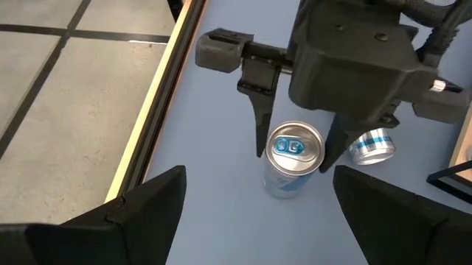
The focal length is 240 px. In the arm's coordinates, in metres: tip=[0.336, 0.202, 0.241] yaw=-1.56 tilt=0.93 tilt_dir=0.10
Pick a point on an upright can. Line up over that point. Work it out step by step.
Upright can: at (296, 159)
Going straight down, the gripper lands at: (269, 247)
Gap right in the picture: about 0.030 m
Gap up in the picture: about 0.054 m
Picture right, in the arm's axes = (cos(yaw), sin(yaw)) = (cos(-1.56), sin(-1.56)) = (0.011, -1.000)
Picture up, in the arm's axes = (-sin(yaw), cos(yaw)) = (1.000, 0.011)
Move = gap right * picture right + gap up * picture up = 0.030 * (0.011, -1.000) + 0.054 * (1.000, 0.011) = (0.054, -0.029) m
New position = tip + move = (0.336, 0.202) + (0.054, -0.029) = (0.390, 0.173) m
Distance to move = sqrt(0.054^2 + (-0.029)^2) = 0.061 m
Lined up already (within 0.02 m)? 0.061 >= 0.02, so no
